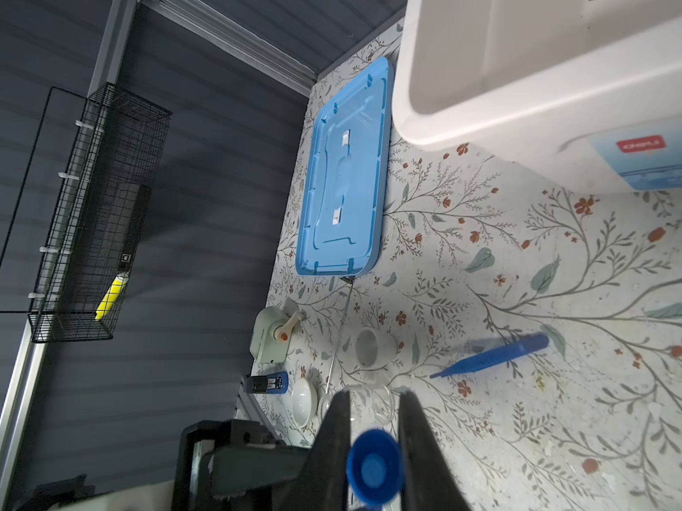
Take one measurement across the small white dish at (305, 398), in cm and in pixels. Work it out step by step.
True size ≈ 7.4 cm
Edges: (299, 428), (307, 381)
Apparent size = sqrt((307 - 299)^2 + (428 - 381)^2) = 48 px
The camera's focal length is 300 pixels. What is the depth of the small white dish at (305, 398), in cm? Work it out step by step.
Distance from the camera = focal length * true size / apparent size = 300 * 7.4 / 48 = 46.2 cm
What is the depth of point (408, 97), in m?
0.15
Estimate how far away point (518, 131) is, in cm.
13.3
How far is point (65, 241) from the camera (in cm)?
51.8
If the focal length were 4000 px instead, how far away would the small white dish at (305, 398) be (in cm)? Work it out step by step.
Distance from the camera = focal length * true size / apparent size = 4000 * 7.4 / 48 = 616.7 cm
